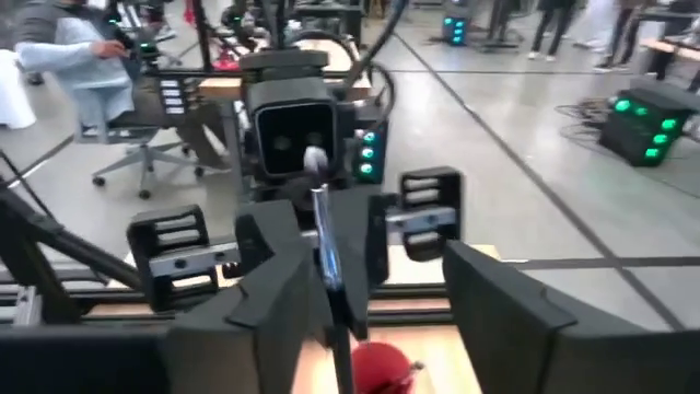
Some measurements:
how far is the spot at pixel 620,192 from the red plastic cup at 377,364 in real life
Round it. about 2.8 meters
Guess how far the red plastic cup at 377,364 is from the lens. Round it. about 0.5 meters
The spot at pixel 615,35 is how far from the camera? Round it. about 4.3 meters
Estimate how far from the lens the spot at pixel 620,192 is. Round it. about 2.5 meters
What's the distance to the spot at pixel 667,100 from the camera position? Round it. about 2.7 meters
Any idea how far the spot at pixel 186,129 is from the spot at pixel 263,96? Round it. about 2.3 meters
